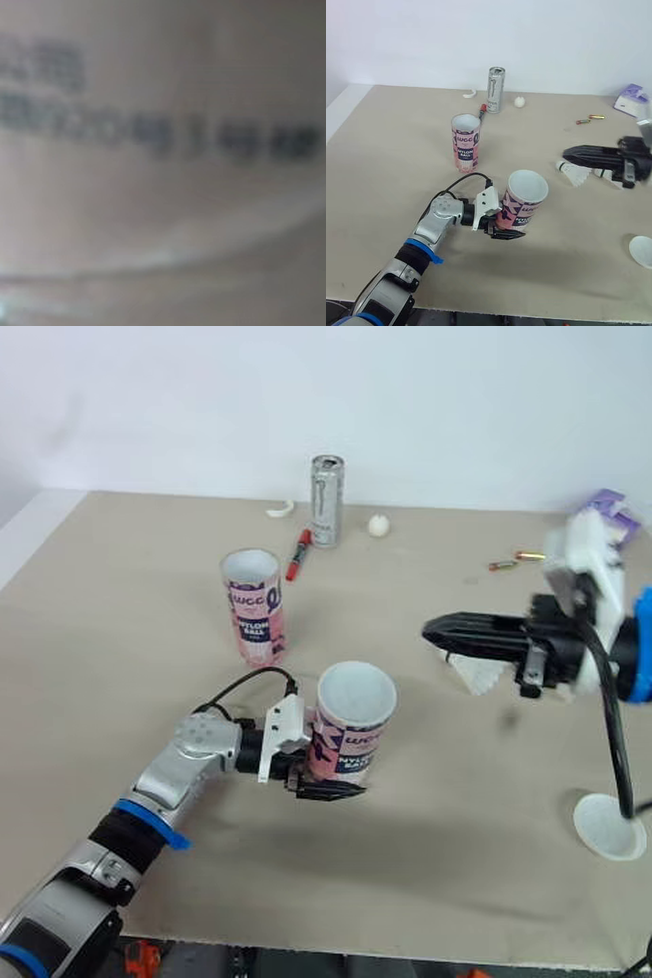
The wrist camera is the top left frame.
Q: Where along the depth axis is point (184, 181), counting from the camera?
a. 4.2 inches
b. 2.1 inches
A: b. 2.1 inches
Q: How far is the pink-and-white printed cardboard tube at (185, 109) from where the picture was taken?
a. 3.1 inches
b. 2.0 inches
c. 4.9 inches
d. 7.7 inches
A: b. 2.0 inches
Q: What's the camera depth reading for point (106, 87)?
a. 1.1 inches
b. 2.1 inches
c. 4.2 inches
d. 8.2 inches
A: b. 2.1 inches
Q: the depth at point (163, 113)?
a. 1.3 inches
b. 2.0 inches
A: b. 2.0 inches
